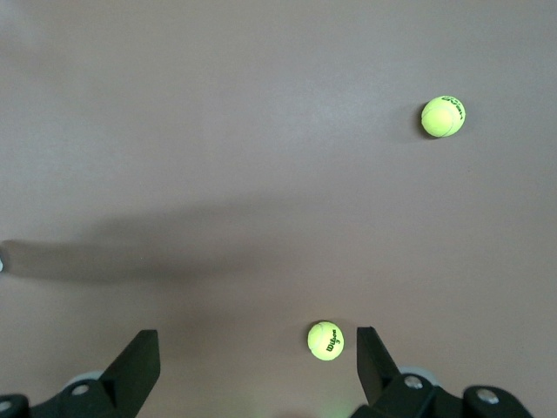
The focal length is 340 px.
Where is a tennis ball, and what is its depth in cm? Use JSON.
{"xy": [444, 115], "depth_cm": 54.7}
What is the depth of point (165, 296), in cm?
67.1
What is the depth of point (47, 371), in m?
0.706
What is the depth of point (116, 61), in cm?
58.9
